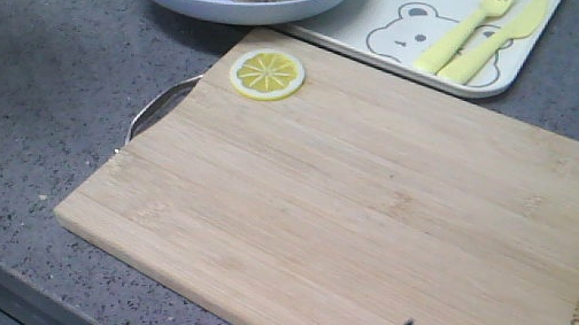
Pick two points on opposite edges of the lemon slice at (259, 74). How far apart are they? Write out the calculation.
Real size: about 5.8 cm
Opposite edges: (229, 74), (305, 74)
Apparent size = 305 - 229 = 76 px
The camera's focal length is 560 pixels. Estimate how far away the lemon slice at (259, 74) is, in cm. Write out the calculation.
Distance = focal length * real size / apparent size = 560 * 5.8 / 76 = 42.7 cm
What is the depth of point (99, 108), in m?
0.440
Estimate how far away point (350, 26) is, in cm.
50.0
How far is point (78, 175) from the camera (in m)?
0.399
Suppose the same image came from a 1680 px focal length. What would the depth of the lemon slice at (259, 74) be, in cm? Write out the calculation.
Distance = focal length * real size / apparent size = 1680 * 5.8 / 76 = 128.2 cm
